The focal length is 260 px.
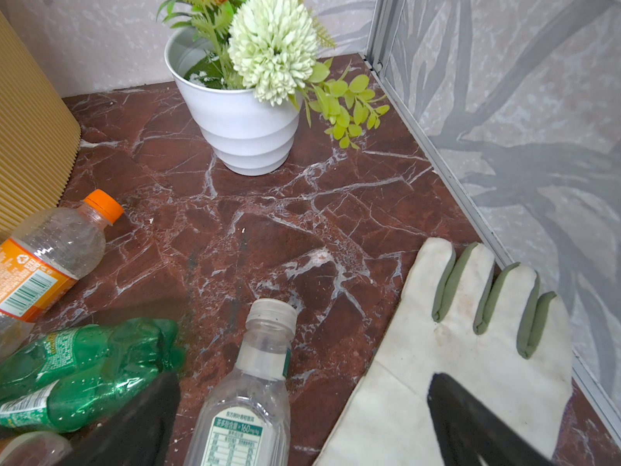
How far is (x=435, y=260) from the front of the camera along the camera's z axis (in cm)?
26.0

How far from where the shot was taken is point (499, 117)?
31.5cm

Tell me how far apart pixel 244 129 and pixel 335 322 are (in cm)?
18.6

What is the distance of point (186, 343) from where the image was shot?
8.84 inches

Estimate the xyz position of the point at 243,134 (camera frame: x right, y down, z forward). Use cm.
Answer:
(-6.4, -8.6, 24.5)

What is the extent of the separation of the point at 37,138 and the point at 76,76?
0.183 metres

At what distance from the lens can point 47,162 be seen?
0.894 feet

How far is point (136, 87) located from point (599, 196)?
0.565 meters

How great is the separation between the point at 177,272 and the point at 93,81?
1.126 feet

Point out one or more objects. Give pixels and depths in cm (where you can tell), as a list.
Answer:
- white work glove [462, 363]: 21.7 cm
- clear bottle [256, 395]
- crumpled green bottle [70, 375]: 17.4 cm

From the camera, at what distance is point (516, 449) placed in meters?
0.062

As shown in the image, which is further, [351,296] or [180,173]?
[180,173]

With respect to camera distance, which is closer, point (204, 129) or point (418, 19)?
point (204, 129)

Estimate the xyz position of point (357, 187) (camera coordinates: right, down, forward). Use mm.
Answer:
(55, -50, 316)

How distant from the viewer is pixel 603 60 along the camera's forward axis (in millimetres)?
224

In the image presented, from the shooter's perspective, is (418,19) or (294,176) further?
(418,19)

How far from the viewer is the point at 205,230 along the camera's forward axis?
0.278 m

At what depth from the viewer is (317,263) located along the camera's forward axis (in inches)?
10.49
